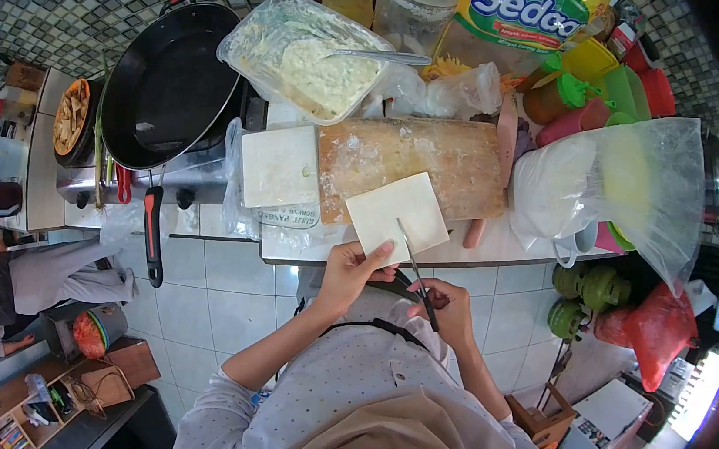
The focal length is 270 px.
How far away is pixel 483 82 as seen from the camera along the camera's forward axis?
0.25 metres

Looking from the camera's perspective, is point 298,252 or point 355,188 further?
point 298,252

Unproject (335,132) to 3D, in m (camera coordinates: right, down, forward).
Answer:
(-0.028, -0.115, 0.319)

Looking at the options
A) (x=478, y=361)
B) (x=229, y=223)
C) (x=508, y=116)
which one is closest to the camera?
(x=478, y=361)

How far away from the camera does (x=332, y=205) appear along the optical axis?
32.5 centimetres

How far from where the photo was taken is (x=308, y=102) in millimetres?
254

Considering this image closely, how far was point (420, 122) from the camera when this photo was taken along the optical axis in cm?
32.5

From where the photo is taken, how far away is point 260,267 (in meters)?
1.29

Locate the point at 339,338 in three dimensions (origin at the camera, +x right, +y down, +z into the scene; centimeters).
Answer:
(-2.5, 14.9, 32.8)

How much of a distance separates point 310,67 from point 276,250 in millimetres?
256

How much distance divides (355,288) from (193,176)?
0.39 metres

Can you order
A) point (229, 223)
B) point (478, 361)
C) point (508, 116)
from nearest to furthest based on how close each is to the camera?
point (478, 361) → point (508, 116) → point (229, 223)

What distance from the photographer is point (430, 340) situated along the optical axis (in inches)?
15.91

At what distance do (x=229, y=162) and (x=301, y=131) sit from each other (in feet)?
0.47

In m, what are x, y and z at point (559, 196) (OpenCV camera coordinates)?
(0.267, -0.036, 0.281)

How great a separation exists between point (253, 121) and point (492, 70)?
40.0 centimetres

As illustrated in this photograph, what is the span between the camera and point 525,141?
34.8cm

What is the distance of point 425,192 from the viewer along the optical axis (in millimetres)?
323

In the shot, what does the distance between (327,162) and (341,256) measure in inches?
4.54

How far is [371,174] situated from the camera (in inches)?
12.79

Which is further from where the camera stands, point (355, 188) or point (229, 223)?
point (229, 223)

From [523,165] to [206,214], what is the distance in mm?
652
